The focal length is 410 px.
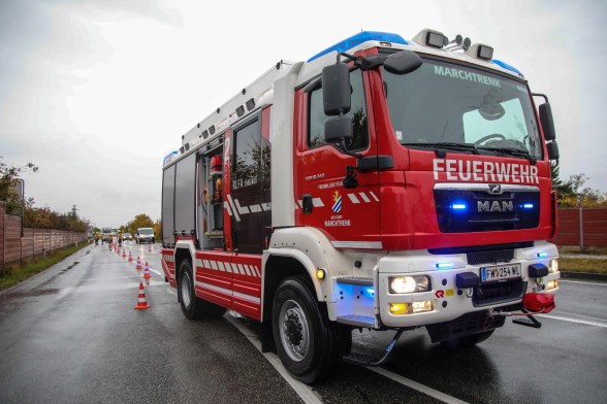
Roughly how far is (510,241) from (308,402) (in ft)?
7.47

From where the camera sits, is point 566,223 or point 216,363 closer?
point 216,363

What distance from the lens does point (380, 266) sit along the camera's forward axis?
309 cm

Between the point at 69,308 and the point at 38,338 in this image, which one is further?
the point at 69,308

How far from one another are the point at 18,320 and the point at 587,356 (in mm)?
8892

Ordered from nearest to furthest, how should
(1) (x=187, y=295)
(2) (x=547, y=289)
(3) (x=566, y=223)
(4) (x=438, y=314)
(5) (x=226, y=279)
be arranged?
(4) (x=438, y=314)
(2) (x=547, y=289)
(5) (x=226, y=279)
(1) (x=187, y=295)
(3) (x=566, y=223)

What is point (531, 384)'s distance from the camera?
360 cm

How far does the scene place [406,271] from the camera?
118 inches

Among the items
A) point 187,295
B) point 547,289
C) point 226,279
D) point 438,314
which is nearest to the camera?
point 438,314

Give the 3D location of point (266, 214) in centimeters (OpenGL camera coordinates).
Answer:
(-42, -15, -462)

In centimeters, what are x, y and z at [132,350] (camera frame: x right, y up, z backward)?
(-218, -190, -520)

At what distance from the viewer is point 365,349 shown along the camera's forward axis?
15.7ft

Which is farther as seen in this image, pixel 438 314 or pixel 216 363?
pixel 216 363

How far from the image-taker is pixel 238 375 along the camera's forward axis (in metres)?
4.14

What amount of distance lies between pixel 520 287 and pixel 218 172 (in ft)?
14.8

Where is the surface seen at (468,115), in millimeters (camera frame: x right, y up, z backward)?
(1510, 790, -3718)

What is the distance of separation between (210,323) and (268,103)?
394 cm

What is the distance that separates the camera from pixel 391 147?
3213 mm

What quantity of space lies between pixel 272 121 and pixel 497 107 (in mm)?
2348

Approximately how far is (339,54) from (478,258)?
209cm

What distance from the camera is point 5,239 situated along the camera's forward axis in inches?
640

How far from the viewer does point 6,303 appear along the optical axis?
9.55 meters

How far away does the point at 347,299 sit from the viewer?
3.37 meters
